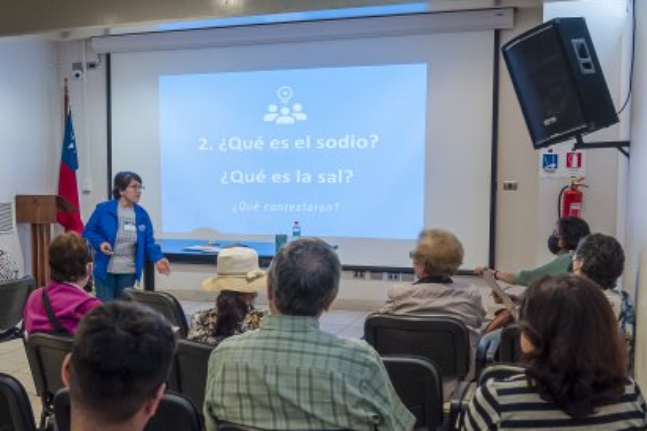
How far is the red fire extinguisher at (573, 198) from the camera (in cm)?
691.4
